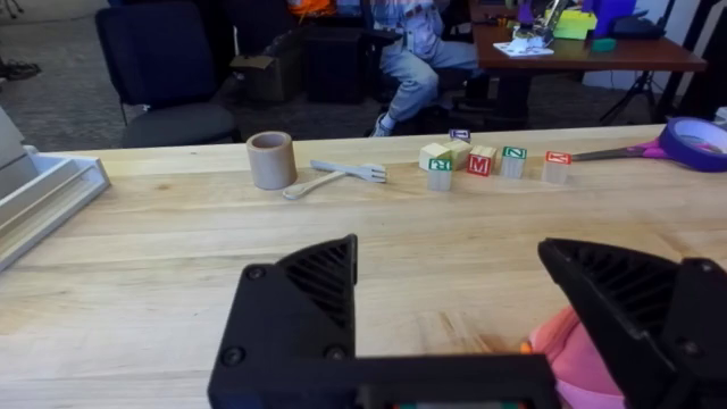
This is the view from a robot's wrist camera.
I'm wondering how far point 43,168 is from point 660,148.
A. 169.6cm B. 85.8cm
B
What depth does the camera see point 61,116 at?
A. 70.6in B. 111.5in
B
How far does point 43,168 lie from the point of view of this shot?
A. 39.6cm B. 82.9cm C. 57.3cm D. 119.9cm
C
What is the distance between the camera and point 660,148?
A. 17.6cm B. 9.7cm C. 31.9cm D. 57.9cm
D
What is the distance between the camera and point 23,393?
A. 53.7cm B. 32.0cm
B
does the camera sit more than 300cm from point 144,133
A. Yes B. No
B
